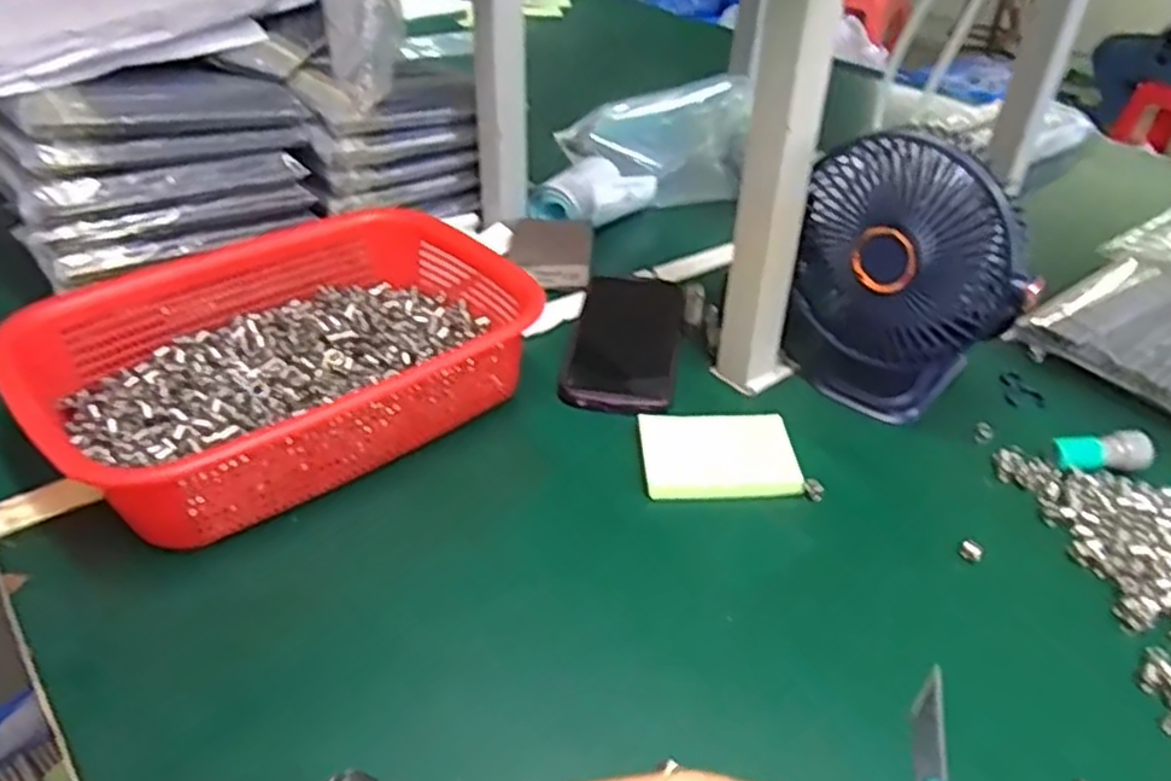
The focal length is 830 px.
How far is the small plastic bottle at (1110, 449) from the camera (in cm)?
53.7
